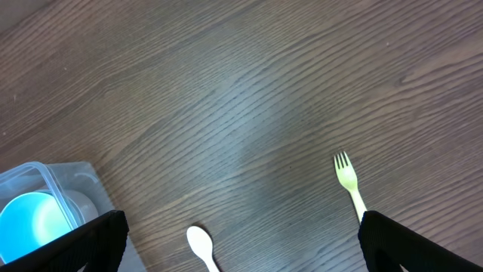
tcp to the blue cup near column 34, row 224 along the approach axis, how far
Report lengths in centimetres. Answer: 20.6 cm
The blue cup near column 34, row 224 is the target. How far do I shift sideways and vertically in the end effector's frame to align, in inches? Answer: 12.4 in left, then 8.1 in down
